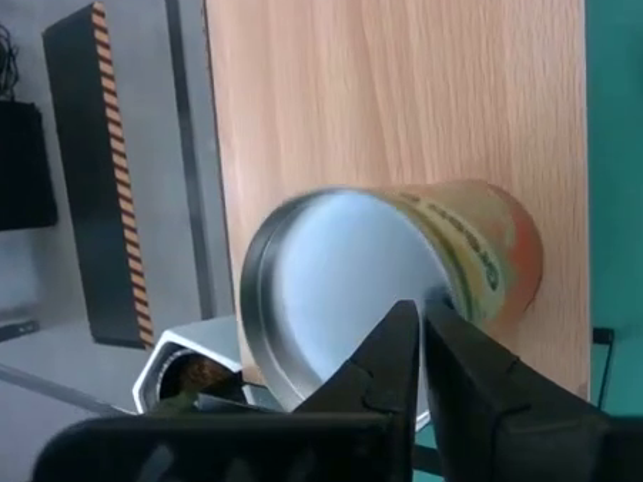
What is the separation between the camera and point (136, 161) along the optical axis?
6.425 ft

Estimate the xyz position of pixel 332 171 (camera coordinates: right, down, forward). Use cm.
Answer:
(0.6, -3.4, 23.2)

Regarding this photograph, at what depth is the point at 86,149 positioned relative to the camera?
7.055ft

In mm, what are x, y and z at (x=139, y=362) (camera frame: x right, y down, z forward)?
(-792, 537, 2137)

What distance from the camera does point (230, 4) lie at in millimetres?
259

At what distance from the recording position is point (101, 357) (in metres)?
2.31

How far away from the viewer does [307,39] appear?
0.23m

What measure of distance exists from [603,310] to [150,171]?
73.37 inches

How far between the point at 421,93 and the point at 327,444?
0.613 feet

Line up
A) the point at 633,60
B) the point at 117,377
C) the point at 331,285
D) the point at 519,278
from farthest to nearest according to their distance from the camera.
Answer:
the point at 117,377 → the point at 633,60 → the point at 519,278 → the point at 331,285

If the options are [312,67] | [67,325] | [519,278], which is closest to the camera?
[519,278]

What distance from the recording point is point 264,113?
9.99 inches

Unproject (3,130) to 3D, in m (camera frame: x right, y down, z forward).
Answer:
(-1.397, -0.491, 2.217)

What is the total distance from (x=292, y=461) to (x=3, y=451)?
3.85 metres

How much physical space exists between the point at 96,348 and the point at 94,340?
0.04m

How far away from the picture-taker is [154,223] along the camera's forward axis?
194.7 cm

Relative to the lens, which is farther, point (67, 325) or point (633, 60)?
point (67, 325)

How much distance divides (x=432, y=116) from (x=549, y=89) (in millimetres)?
49

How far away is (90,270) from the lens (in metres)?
2.26

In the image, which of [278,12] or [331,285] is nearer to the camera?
[331,285]

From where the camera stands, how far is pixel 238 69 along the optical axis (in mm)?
261

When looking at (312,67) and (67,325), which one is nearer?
(312,67)

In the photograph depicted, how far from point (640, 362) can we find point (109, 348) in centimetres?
235.0
